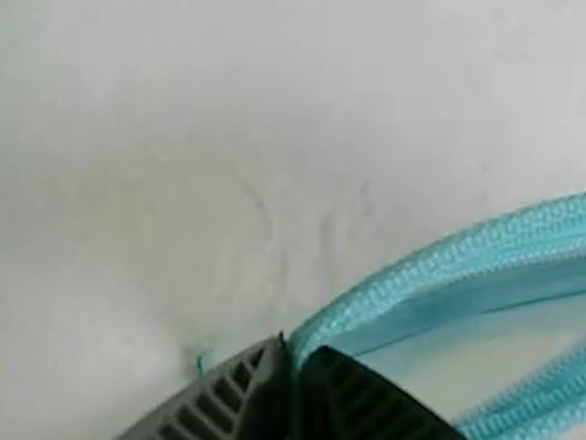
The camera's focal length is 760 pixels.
The front-to-back separation from point [356, 403] back to point [170, 382] is 8.7 inches.
Relative to the camera, point [467, 41] sits at a depth of 15.3 inches.
From point [128, 141] to point [193, 336] it is 4.1 inches.
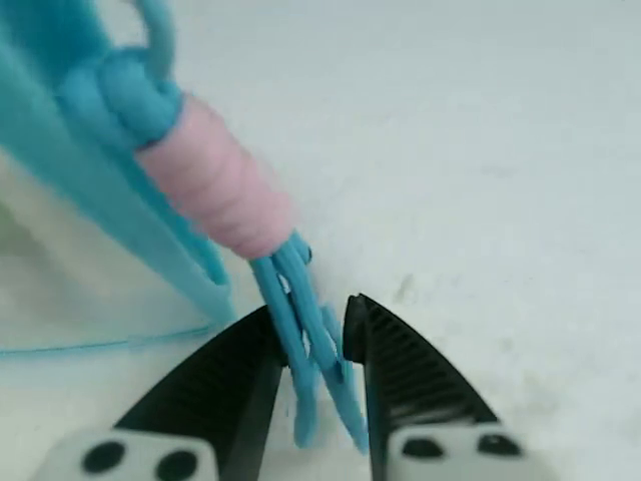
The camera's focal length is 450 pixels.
The front-to-back separation from point [3, 392] back to point [568, 82] is 3.1 inches.
Relative to the camera, point [440, 251] sits at a depth of 8.4 inches.
From point [505, 347] to point [606, 137] it is 5.4 inches.
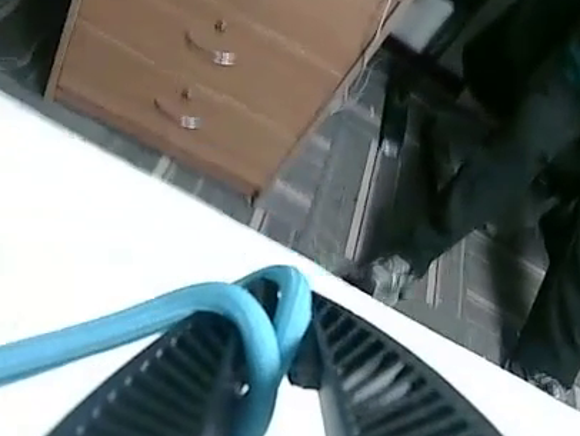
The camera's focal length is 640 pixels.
The front-to-back separation from point [190, 255] back to point [415, 185] is 66.9 inches.
Relative to the camera, point [0, 73] sits at a depth of 62.9 inches.
From point [192, 109] to point [460, 202] it is 28.5 inches.
